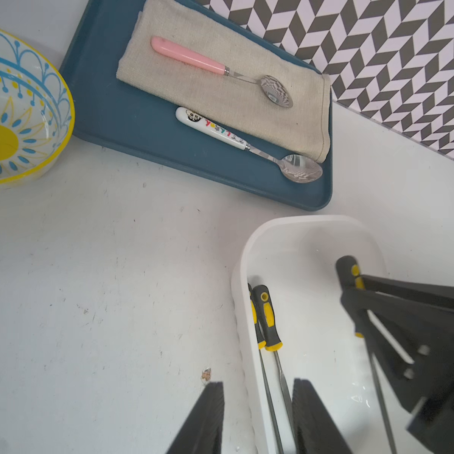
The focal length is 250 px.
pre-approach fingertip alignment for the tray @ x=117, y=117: left by 0.134 metres and up by 0.074 metres
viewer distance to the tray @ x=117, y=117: 0.276 metres
